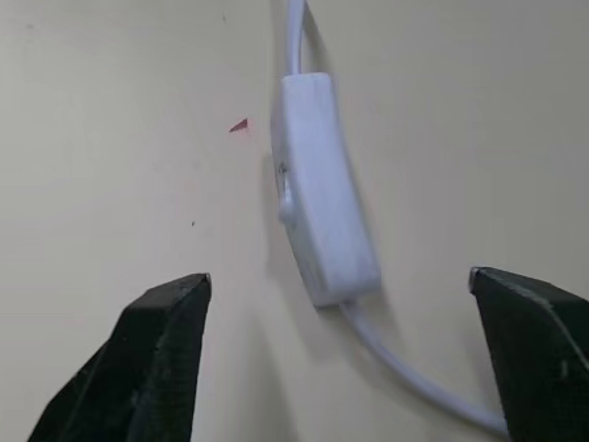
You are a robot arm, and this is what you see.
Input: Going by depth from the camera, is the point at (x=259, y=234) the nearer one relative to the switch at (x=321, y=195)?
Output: nope
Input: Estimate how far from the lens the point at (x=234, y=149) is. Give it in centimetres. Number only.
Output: 18.0
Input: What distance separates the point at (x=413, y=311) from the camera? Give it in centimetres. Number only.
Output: 15.5
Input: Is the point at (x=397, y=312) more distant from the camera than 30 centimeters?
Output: nope
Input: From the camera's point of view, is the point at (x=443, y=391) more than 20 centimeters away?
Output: nope
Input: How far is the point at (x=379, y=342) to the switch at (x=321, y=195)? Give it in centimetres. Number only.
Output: 4.6
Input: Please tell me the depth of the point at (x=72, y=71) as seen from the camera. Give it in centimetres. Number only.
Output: 19.3
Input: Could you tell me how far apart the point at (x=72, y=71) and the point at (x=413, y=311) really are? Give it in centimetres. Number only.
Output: 14.9
